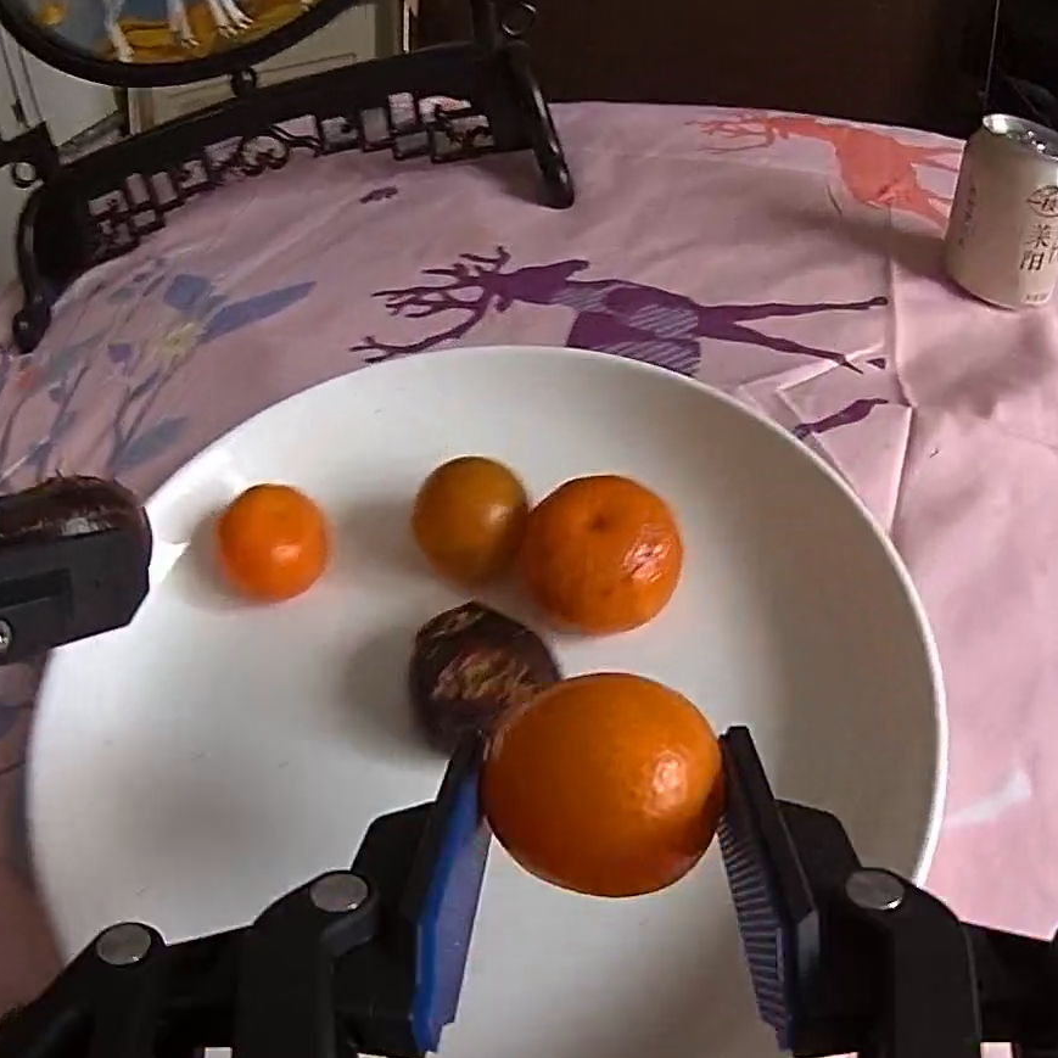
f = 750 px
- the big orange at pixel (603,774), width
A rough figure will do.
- approximately 3 centimeters
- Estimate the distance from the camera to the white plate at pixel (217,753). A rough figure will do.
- approximately 20 centimeters
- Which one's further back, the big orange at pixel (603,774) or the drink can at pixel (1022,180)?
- the drink can
